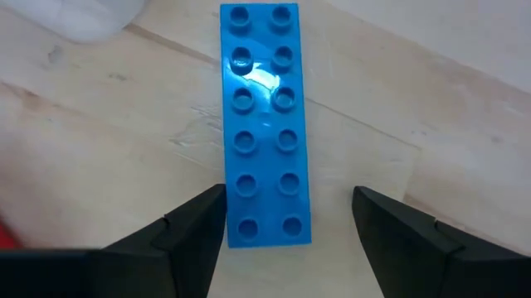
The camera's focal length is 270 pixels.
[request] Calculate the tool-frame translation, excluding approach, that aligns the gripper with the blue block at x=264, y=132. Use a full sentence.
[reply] Aligning the claw with the blue block at x=264, y=132 in the gripper frame takes 0.011 m left and 0.028 m up.
